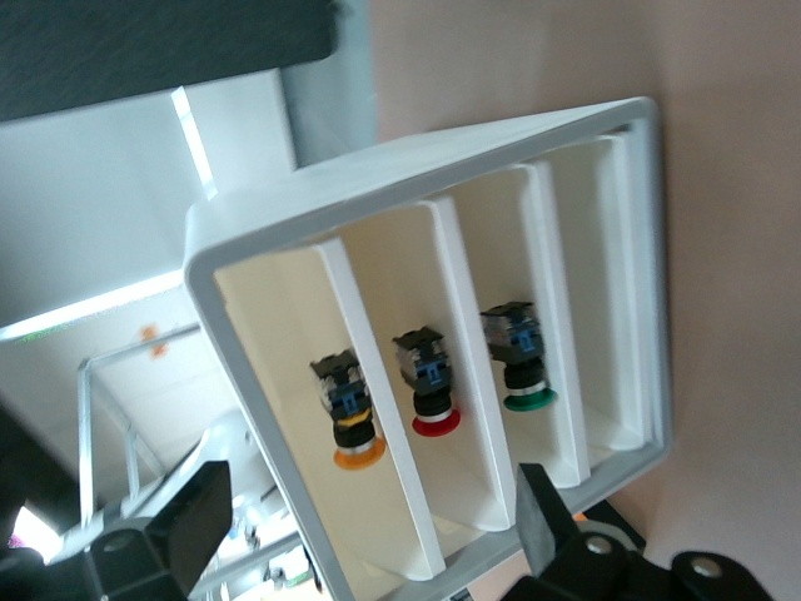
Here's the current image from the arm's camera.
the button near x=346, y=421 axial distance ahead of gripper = 16 centimeters
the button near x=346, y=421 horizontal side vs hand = Left
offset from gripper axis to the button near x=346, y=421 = Left: 3 centimeters and down: 3 centimeters
